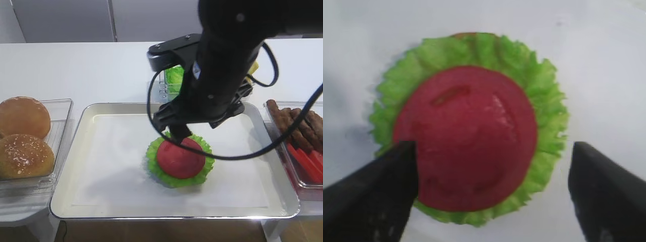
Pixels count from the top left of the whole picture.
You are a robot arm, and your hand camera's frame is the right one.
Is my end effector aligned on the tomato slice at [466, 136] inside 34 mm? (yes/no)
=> yes
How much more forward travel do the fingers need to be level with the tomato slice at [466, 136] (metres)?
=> I'd say 0.027 m.
